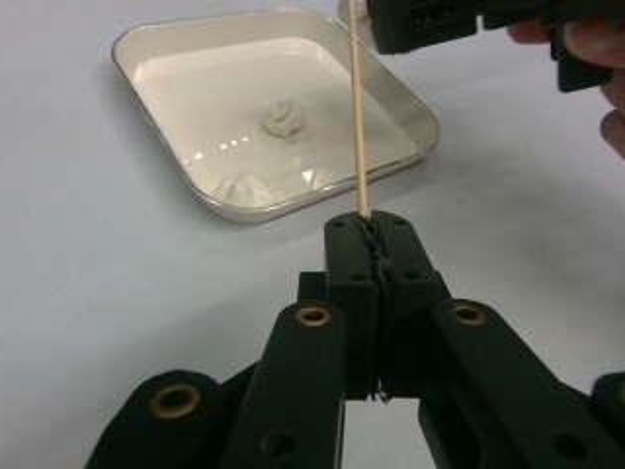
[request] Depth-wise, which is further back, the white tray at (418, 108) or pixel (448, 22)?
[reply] white tray at (418, 108)
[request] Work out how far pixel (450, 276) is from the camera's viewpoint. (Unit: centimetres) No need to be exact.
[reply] 21
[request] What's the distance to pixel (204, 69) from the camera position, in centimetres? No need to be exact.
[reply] 26
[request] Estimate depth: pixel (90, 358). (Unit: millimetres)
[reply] 156
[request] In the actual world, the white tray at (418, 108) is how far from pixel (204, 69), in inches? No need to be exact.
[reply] 5
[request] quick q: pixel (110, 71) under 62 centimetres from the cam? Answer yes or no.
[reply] yes
